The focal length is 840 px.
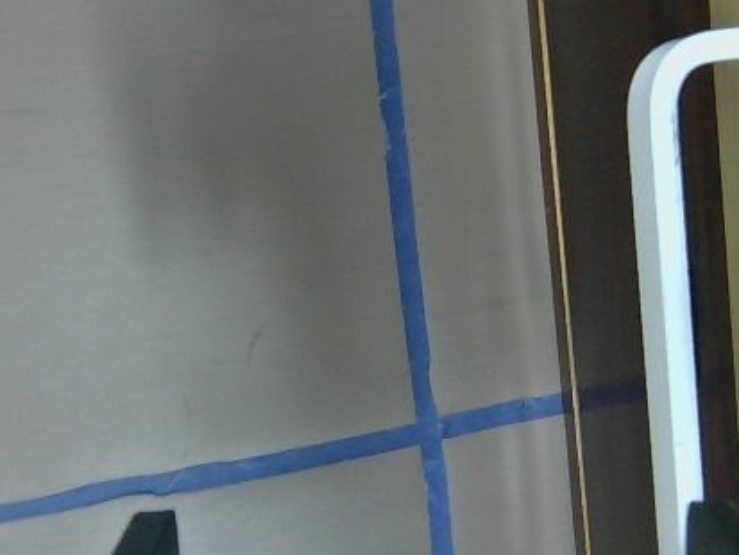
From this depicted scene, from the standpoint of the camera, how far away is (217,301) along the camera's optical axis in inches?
13.90

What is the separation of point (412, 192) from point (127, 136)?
0.120 m

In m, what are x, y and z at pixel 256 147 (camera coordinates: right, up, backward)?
(-0.047, 0.054, -0.344)

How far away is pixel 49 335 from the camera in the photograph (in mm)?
342

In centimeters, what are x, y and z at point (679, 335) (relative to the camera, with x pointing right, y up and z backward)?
(8.5, -1.6, -23.0)

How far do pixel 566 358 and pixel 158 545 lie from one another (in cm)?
27.7

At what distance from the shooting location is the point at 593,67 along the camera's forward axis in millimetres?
313

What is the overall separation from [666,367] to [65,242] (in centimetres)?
23.2

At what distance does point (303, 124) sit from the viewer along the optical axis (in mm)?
346

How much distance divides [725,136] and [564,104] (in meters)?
0.120

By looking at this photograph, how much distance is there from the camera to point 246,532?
1.230 feet

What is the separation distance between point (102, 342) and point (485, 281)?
6.53 inches

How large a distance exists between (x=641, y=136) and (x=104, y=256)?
0.714ft

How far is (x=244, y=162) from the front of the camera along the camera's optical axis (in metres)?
0.344

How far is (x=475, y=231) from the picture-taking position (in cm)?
37.0

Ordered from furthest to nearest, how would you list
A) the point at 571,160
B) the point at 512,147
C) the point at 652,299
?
the point at 512,147, the point at 571,160, the point at 652,299

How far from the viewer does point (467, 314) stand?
0.377m

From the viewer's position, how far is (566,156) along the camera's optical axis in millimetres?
345

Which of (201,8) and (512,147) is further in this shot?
(512,147)

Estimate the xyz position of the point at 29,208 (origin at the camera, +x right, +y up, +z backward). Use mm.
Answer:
(-135, 27, -331)

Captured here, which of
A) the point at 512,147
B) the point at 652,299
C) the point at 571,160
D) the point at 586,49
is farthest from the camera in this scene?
the point at 512,147

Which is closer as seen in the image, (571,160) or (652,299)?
(652,299)

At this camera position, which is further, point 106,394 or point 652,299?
point 106,394
